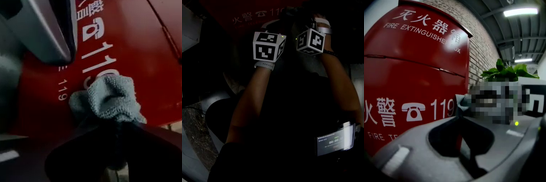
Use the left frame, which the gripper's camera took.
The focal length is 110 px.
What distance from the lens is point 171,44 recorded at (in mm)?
93

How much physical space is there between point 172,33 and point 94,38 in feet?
0.363

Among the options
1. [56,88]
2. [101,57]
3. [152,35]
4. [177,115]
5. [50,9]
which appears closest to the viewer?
[50,9]

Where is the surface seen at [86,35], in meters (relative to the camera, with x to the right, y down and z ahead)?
(-0.011, -0.089, 0.166)

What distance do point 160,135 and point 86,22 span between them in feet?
0.644

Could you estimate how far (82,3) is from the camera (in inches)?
7.68

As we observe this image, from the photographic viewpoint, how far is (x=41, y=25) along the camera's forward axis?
0.194 ft

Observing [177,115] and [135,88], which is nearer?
[177,115]

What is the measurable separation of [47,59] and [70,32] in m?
0.032

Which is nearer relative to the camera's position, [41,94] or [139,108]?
[139,108]

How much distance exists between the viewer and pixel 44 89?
0.641 feet

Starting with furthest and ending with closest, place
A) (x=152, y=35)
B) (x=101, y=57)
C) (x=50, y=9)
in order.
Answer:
1. (x=101, y=57)
2. (x=152, y=35)
3. (x=50, y=9)

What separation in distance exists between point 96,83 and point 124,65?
40mm

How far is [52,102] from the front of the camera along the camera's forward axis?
179 millimetres

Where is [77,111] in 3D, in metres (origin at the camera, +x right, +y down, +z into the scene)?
(-0.016, 0.023, 0.134)

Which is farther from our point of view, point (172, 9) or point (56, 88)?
point (56, 88)

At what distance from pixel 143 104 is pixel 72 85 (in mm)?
99

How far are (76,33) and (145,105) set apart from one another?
3.99 inches

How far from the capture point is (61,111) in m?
0.165

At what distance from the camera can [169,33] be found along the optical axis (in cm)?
9.4

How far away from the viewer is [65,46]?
0.277 feet

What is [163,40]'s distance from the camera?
98 mm

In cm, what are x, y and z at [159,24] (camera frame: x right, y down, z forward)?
(8.2, -8.2, 10.3)
